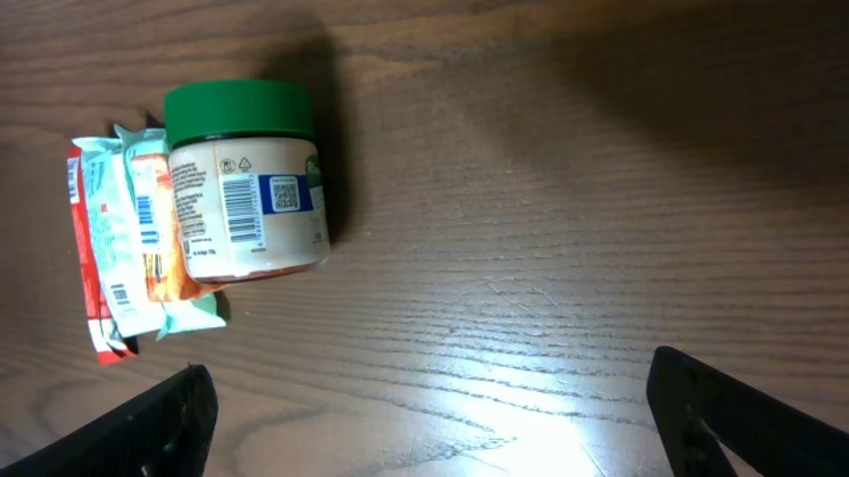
How much does the wrist need to advance for the fingertips to be even with the jar seen at [243, 160] in cm? Round it.
Answer: ~10 cm
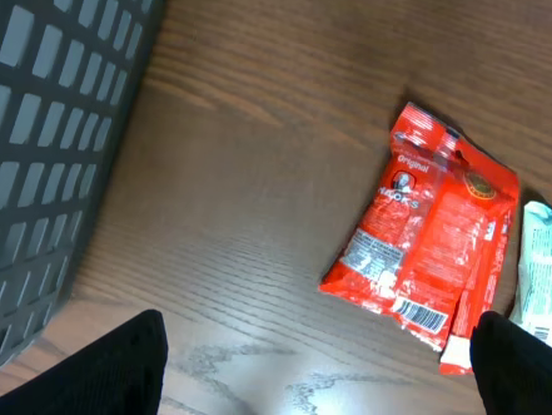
How much does the wrist need to advance for the fingertips to be even with the grey basket seen at [33, 31] in cm? Round it.
Answer: ~13 cm
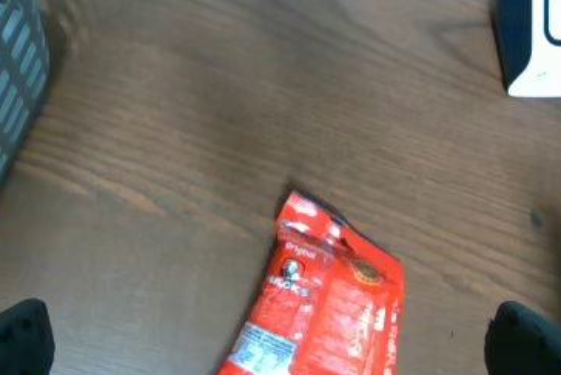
How much does the wrist need to advance for the fingertips to be even with the red snack packet seen at [309, 369] in cm? Round it.
Answer: ~19 cm
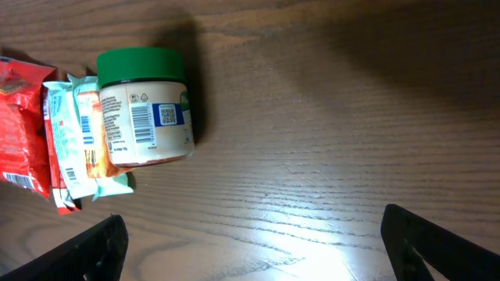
How much does the wrist need to advance for the fingertips to be even with the jar seen at [144, 101] in cm? Round it.
Answer: ~10 cm
